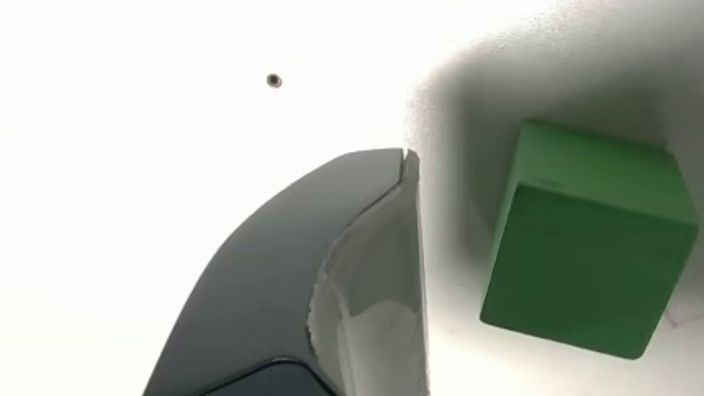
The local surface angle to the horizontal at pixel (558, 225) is 2 deg.
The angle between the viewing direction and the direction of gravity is 33 deg.
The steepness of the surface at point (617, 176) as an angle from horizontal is 88 deg.
